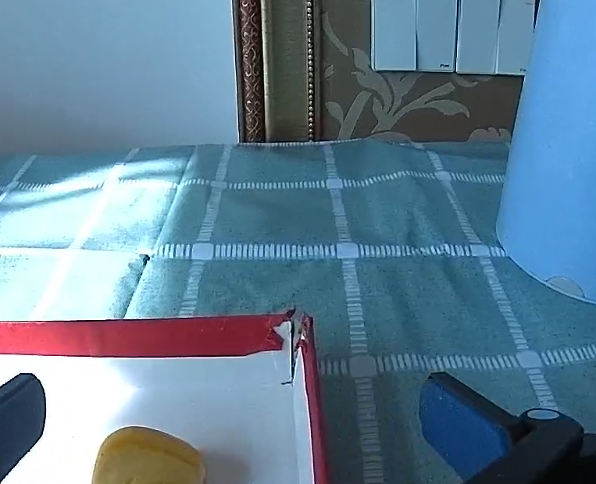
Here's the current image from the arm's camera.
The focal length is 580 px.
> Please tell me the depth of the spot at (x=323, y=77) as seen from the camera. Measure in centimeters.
About 56.6 centimeters from the camera.
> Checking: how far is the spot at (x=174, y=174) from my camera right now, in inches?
Close to 18.7 inches.
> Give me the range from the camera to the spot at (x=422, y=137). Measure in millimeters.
It's about 603 millimeters away.
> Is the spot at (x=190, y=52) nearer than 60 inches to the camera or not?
yes
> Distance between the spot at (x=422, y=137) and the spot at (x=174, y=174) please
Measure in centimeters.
approx 27.3 centimeters
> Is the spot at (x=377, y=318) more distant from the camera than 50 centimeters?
no
